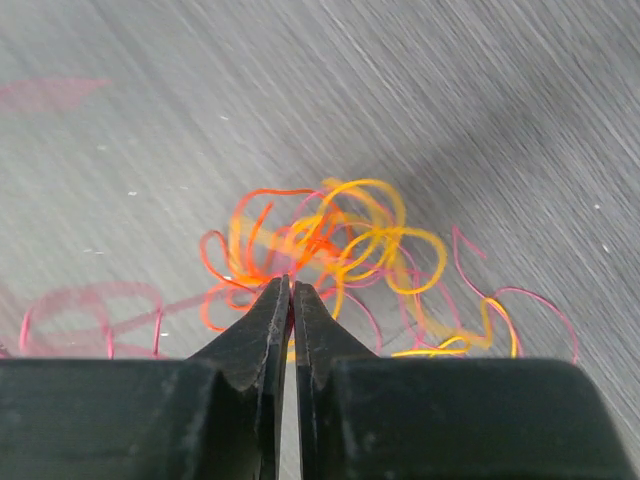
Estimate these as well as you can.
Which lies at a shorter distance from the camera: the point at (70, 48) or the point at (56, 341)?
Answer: The point at (70, 48).
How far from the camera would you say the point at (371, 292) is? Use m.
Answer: 0.250 m.
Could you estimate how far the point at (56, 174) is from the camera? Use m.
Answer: 0.277 m.
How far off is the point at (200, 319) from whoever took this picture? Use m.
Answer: 0.276 m.
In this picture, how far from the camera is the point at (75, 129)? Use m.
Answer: 0.268 m.
